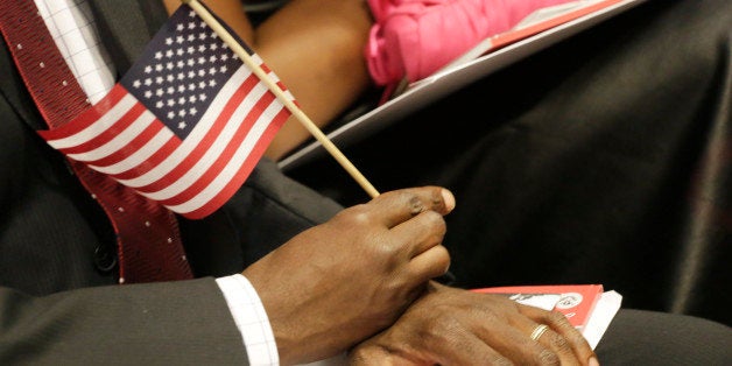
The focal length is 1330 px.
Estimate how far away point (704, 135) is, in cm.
109.6
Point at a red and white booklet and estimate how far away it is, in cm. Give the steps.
Position in the image: (569, 303)
Edges: (473, 289), (614, 315)
Size in pixels = √((614 - 473)² + (315 - 289)²) = 143 px
Physical size ≈ 10.0 cm
Depth = focal length × physical size / size in pixels = 1330 × 10.0 / 143 = 93.0 cm
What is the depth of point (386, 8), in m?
1.19
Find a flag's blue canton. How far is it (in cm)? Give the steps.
Position in the image: (181, 71)
Edges: (159, 118), (205, 23)
Size in pixels = √((205 - 159)² + (118 - 23)²) = 106 px
Physical size ≈ 7.7 cm
Depth = focal length × physical size / size in pixels = 1330 × 7.7 / 106 = 96.6 cm
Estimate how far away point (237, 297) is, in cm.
86.2
